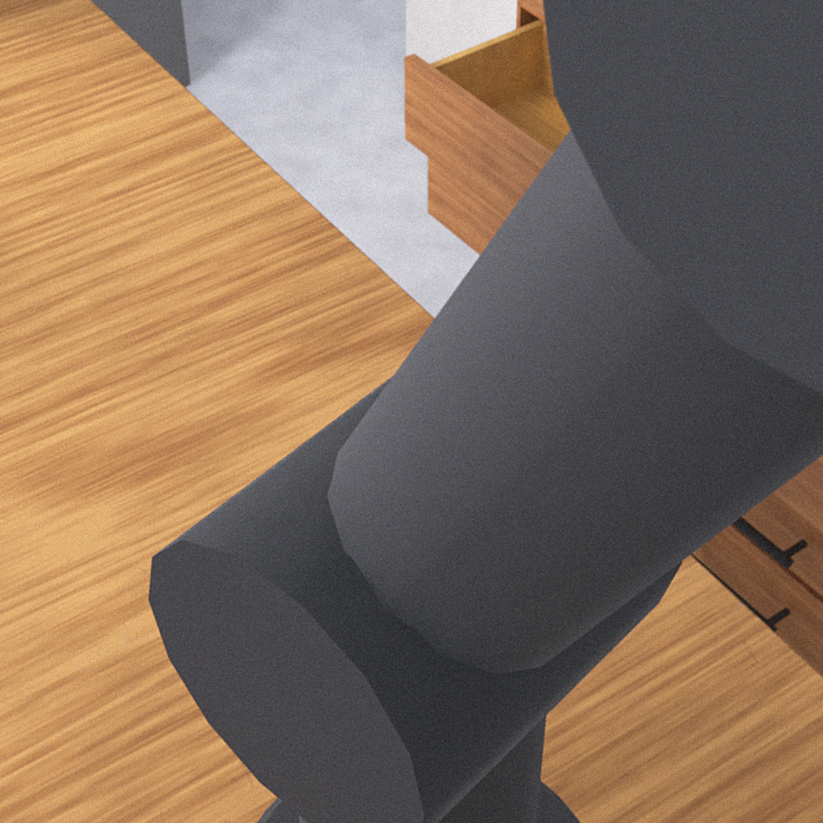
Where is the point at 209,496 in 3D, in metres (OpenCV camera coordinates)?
(-0.087, 0.037, 0.701)

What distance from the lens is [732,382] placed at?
251 millimetres

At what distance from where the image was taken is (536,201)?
281 mm

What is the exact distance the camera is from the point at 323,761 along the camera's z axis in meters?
0.392

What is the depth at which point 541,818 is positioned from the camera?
546 mm

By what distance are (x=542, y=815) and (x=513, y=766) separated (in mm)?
122

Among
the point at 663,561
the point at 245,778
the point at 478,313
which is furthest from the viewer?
the point at 245,778

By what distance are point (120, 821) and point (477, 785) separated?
8.16 inches

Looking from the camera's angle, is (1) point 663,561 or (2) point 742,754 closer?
(1) point 663,561

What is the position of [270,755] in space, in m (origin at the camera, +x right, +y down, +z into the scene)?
(-0.036, 0.088, 0.413)

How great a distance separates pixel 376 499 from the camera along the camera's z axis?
346mm

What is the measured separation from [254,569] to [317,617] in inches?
0.74

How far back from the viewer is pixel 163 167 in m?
0.877

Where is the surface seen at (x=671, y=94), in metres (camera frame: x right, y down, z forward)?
(0.033, -0.040, 0.204)

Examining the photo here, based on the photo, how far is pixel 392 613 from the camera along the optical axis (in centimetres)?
36.0

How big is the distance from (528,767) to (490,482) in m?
0.164

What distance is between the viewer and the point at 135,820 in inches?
23.05

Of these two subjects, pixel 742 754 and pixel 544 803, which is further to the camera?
pixel 742 754

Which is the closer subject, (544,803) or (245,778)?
(544,803)

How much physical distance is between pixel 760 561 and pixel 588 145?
1.421 meters

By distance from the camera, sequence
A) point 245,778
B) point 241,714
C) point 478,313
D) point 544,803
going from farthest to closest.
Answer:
point 245,778 → point 544,803 → point 241,714 → point 478,313

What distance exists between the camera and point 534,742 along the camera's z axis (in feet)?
1.446

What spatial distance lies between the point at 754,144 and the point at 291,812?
39.6 cm
